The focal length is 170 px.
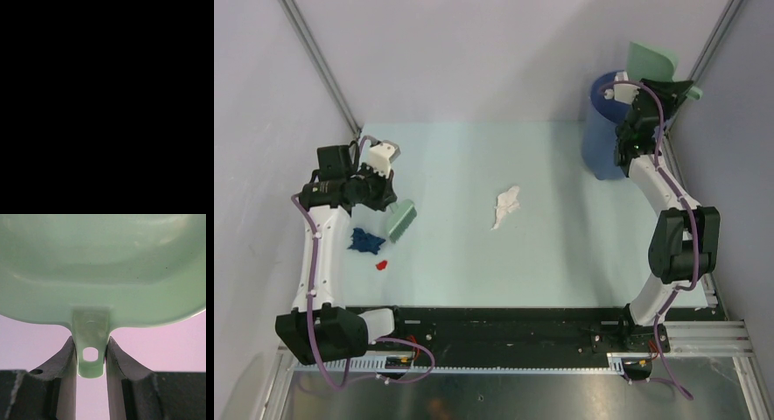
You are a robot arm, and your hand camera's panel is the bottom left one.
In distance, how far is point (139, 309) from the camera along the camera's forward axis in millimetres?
134

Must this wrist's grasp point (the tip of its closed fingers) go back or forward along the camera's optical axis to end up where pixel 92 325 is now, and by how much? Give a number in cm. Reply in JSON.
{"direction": "back", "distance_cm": 2.9}

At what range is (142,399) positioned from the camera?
0.144 ft

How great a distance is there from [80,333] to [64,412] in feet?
0.18

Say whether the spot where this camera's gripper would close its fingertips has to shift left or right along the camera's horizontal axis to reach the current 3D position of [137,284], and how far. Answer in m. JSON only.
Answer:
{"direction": "right", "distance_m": 0.037}

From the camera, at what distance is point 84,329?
12.0cm

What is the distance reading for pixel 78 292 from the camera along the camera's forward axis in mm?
124

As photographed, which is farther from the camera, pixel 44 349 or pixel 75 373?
pixel 44 349

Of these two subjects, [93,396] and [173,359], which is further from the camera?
[173,359]

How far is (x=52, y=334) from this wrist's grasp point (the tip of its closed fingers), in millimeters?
170

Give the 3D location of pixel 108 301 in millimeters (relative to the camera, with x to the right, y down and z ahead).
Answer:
(4, -12, 129)

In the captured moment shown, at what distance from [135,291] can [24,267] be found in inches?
3.11

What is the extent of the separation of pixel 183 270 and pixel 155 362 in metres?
0.26

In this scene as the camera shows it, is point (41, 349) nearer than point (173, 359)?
Yes

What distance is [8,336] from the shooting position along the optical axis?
0.28 metres

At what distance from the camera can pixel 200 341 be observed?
0.36 m

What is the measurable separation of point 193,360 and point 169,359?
55 mm

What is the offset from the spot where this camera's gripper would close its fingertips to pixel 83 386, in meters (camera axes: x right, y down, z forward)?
(-0.025, 0.113, 0.159)

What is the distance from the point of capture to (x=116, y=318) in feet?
0.43

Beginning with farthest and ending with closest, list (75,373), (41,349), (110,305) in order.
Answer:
1. (41,349)
2. (110,305)
3. (75,373)

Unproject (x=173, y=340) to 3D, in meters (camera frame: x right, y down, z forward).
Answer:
(0.142, 0.046, 0.348)

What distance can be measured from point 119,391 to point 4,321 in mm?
282

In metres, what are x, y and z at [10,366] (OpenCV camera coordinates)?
(-0.164, 0.087, 0.284)

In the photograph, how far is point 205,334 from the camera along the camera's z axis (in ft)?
1.19

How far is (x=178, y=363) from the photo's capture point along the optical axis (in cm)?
35.2

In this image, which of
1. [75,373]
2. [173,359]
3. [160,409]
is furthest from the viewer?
[173,359]

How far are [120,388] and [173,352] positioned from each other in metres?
0.33
